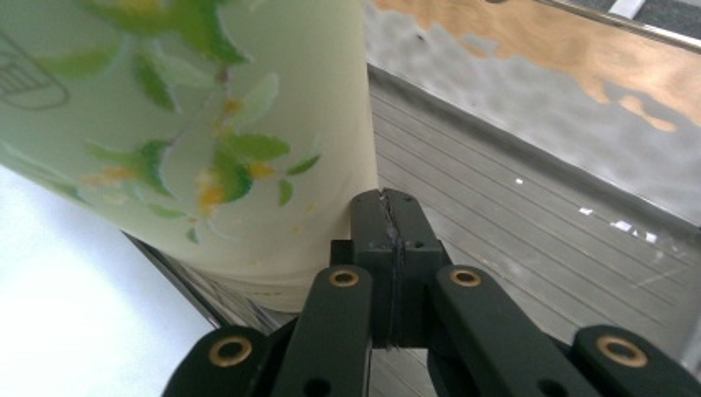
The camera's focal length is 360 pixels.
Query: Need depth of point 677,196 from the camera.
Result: 15.3 cm
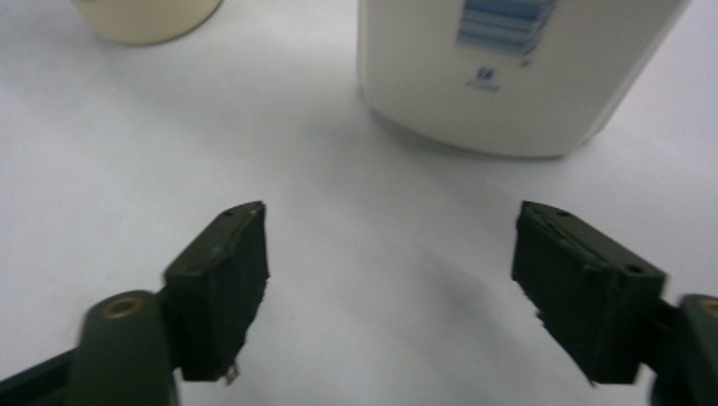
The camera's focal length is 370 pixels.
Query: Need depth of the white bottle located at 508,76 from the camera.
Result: 11.5 cm
